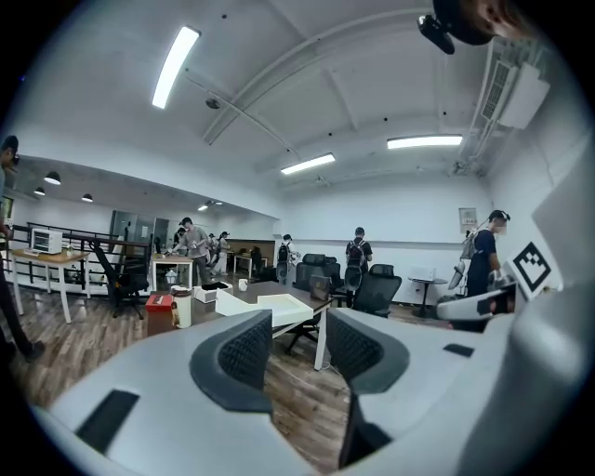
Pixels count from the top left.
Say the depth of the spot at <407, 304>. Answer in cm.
249.9 cm
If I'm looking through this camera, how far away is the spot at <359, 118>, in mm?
1871 mm
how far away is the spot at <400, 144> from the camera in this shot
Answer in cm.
160.2 cm
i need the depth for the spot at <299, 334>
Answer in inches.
57.9 in
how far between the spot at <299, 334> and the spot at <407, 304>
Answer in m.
2.649 m
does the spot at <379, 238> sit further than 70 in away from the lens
yes
